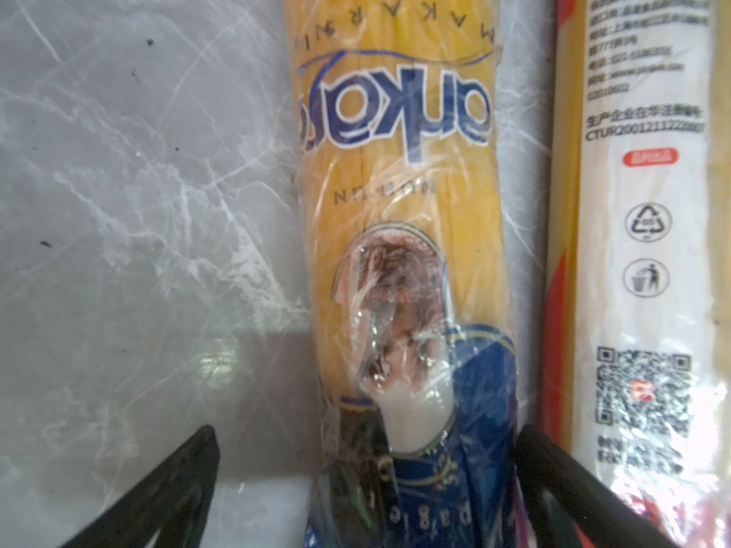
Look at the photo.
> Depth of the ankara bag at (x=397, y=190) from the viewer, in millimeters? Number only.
80
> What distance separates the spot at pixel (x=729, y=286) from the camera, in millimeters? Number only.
88
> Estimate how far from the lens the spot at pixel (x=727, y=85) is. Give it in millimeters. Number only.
88
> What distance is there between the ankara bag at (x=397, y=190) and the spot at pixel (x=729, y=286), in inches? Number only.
4.0
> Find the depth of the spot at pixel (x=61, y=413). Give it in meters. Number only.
0.107
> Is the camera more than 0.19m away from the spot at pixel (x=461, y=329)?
Nope.
